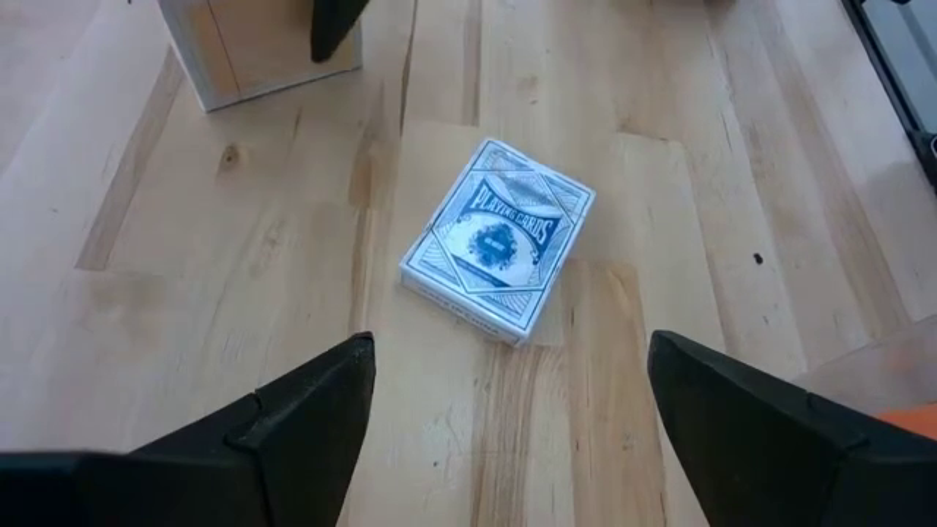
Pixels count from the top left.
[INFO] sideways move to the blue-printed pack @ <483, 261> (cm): left 0.6
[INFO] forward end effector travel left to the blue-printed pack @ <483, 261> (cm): 10.9
